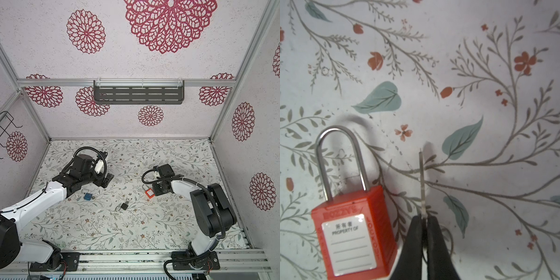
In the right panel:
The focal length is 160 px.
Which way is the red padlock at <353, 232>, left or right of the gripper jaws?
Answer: left
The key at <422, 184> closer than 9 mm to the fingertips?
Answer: no
